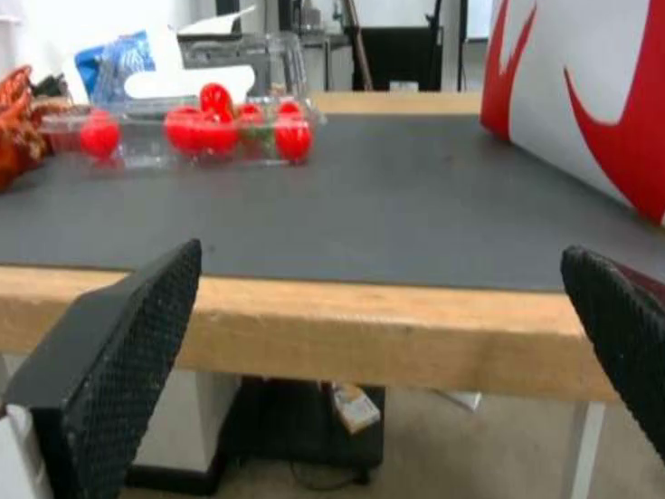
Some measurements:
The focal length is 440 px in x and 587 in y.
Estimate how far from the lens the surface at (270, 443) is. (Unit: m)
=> 1.167 meters
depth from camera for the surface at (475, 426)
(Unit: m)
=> 1.298 meters
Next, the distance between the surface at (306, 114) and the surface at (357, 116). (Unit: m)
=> 0.196 meters
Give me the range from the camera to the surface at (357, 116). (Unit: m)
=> 0.544 meters
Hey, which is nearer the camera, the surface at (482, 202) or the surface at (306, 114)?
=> the surface at (482, 202)
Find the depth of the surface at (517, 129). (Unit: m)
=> 0.364 meters
